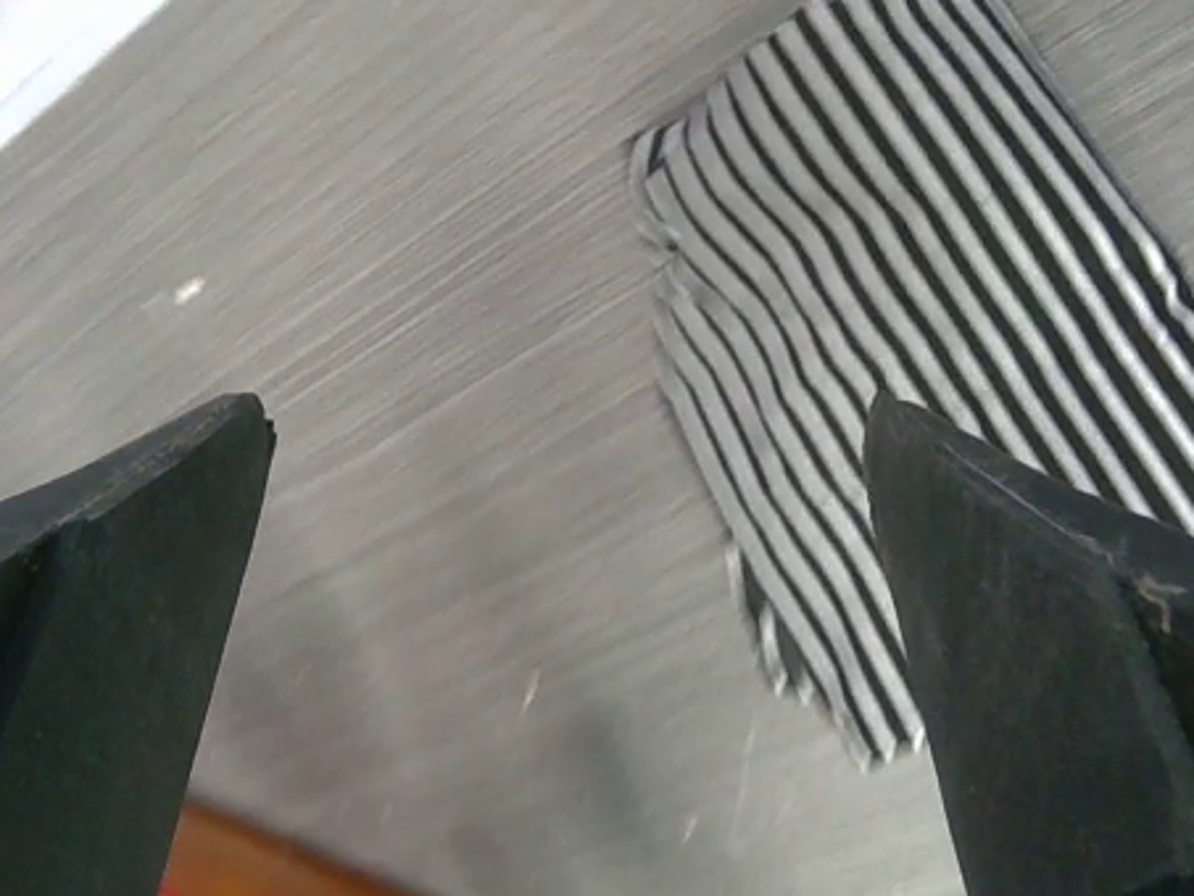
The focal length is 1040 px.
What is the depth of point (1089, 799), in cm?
8.5
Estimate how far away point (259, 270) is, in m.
0.41
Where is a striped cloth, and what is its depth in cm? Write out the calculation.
Location: (881, 212)
Endpoints: (691, 450), (1158, 243)
Span in the image = √((1158 - 691)² + (450 - 243)²) = 511 px
Real span ≈ 15.3 cm
Depth = focal length × real span / span in the image = 1040 × 15.3 / 511 = 31.1 cm
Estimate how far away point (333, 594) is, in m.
0.41
